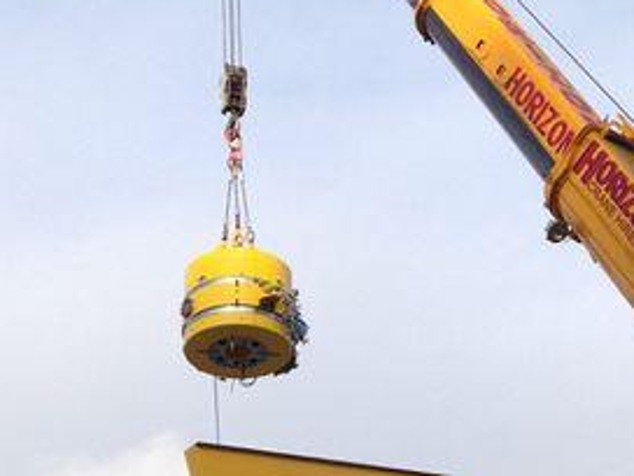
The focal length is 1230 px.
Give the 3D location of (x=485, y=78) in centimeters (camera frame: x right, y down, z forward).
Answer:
(174, -165, 1264)

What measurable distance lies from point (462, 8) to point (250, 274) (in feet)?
11.9

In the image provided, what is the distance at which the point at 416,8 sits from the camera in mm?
13718

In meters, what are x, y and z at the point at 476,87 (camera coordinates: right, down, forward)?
(1.67, -1.58, 12.84)

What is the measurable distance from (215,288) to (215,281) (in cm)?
8

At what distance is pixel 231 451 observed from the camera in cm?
1710

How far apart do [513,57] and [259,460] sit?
7.64 meters

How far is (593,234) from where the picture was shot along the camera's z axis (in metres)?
11.2

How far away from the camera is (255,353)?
13.7 metres

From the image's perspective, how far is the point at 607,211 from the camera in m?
11.1

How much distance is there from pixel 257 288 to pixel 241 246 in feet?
2.67

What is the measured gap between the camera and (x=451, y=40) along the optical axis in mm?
13240

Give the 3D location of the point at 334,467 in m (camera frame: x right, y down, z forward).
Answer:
(0.25, 3.38, 18.36)

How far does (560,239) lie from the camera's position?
12156mm

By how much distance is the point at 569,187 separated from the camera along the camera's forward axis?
451 inches

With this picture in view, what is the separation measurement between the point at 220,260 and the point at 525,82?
3812 mm

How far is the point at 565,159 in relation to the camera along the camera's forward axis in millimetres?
11421
